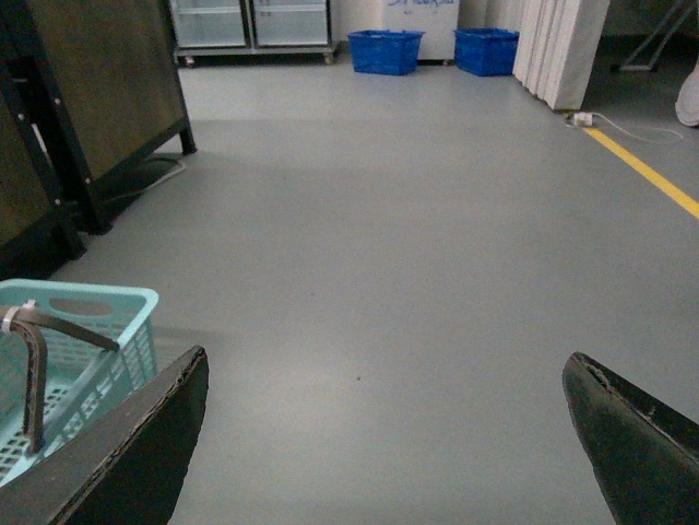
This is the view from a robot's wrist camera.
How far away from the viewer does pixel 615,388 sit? I'd estimate 84 millimeters.
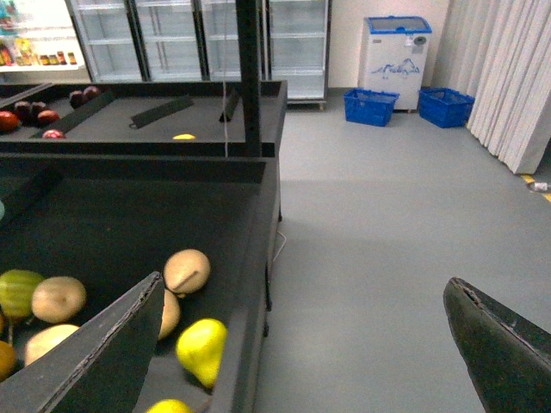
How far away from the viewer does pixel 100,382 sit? I'd estimate 70 millimeters.
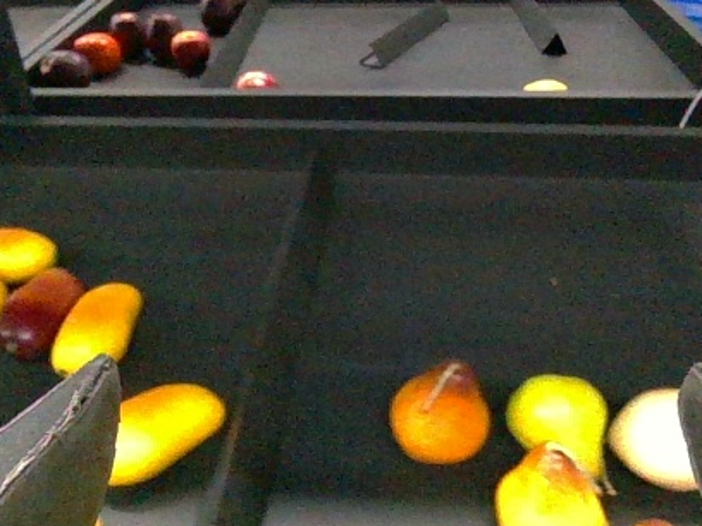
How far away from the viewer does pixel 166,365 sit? I'd estimate 668 millimeters.
